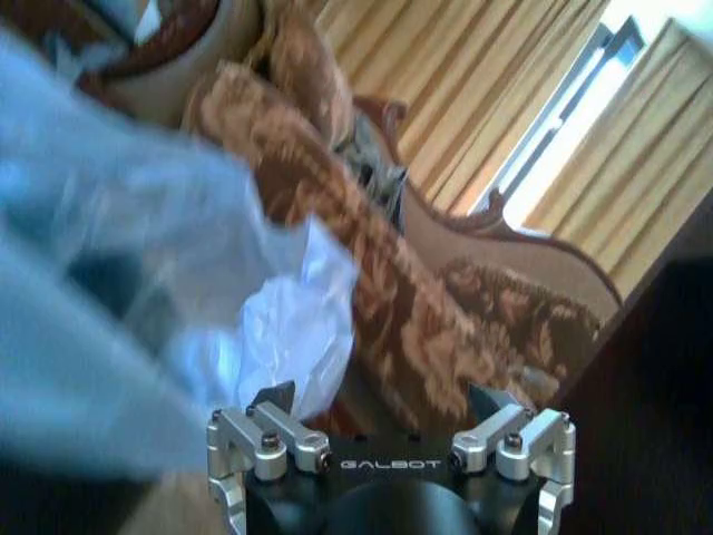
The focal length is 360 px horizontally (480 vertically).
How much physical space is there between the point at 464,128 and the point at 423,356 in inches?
72.87

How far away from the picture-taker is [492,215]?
1.723 m

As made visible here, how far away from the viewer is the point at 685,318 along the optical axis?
16.65 inches

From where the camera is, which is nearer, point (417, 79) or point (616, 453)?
point (616, 453)

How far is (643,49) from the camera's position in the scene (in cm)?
216.2

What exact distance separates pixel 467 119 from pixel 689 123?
1.241 meters

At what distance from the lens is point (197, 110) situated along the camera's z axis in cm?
83.3

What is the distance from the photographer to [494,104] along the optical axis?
227.5 cm

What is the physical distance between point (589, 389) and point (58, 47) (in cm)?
168.3

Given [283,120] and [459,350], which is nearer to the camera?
[459,350]

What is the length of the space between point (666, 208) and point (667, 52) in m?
0.688

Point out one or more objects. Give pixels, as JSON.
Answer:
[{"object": "bag", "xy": [213, 300]}]

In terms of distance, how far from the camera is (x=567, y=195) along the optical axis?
2181mm

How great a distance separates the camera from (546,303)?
4.540 feet

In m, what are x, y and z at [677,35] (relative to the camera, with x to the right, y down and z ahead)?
(1.858, -1.053, 2.110)

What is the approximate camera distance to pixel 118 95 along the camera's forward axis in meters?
0.943

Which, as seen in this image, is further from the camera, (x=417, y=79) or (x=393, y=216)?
(x=417, y=79)

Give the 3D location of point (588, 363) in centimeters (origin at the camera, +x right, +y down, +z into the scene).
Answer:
(28.5, 8.3, 44.9)
